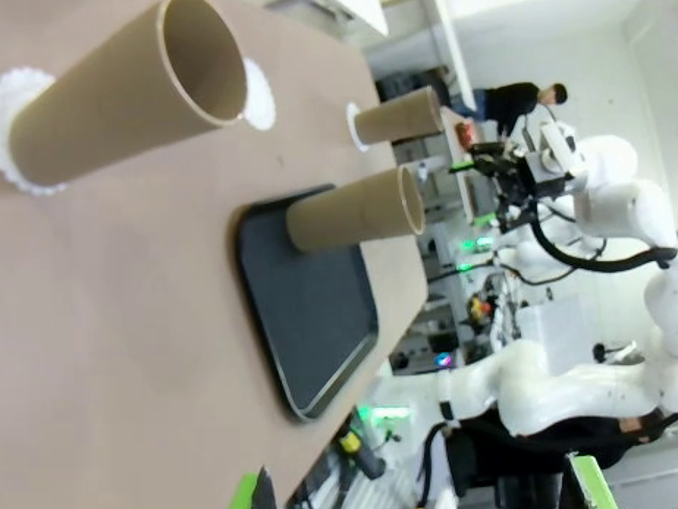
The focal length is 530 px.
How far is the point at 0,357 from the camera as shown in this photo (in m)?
0.285

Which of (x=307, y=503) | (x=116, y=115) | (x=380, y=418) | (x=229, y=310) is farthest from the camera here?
(x=380, y=418)

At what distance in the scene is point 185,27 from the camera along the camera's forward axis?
31.0cm

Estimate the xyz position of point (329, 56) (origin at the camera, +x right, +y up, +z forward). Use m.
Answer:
(-0.022, 0.378, 0.973)

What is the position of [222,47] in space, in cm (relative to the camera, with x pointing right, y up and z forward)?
(-7.6, 13.3, 32.2)

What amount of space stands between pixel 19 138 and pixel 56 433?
7.80 inches

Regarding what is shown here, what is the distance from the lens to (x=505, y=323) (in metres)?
2.798

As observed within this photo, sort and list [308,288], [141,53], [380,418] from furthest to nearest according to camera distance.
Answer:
[380,418], [308,288], [141,53]

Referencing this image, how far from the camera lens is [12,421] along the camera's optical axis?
0.919 ft

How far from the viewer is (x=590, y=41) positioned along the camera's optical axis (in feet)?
14.916

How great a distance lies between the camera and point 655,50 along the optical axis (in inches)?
156.63

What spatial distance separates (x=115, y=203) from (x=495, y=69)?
5082 mm

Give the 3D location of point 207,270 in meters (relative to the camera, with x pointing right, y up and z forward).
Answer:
(-0.128, -0.015, 0.510)

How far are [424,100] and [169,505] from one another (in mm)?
791

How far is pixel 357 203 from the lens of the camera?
62.4 centimetres

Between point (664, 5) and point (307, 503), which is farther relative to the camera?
point (664, 5)

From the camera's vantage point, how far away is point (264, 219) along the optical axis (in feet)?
2.053

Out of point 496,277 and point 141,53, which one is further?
point 496,277

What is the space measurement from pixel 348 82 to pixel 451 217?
1.929 m

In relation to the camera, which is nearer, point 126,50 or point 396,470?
point 126,50

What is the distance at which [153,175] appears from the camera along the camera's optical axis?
46.4 cm

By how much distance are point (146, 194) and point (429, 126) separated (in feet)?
2.074

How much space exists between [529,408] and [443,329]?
185.2 centimetres
